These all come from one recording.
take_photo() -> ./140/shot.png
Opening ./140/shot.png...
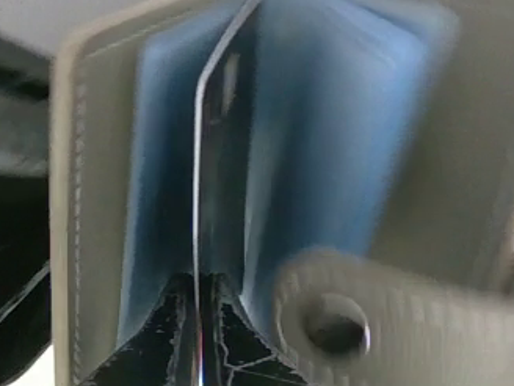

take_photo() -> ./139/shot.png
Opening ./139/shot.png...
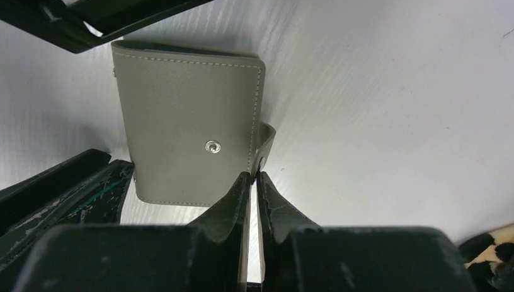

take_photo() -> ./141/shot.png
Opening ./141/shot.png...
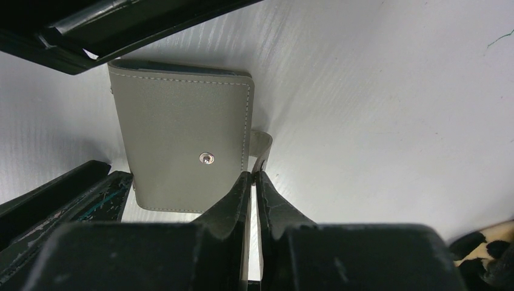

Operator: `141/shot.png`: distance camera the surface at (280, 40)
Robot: About 14.8 centimeters.
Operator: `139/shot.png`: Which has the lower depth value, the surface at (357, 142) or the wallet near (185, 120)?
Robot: The wallet near (185, 120).
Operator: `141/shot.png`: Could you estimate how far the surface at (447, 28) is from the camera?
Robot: 15.6 centimeters.
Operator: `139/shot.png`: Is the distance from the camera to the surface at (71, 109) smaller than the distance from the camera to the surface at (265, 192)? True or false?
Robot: false
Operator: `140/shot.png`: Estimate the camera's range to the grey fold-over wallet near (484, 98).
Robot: 10.7 centimeters.
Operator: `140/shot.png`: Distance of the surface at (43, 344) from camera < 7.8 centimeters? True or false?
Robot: false
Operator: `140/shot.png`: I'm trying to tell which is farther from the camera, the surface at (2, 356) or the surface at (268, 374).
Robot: The surface at (2, 356) is the more distant one.
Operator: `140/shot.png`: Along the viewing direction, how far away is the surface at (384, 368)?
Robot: Looks like 10.0 centimeters.
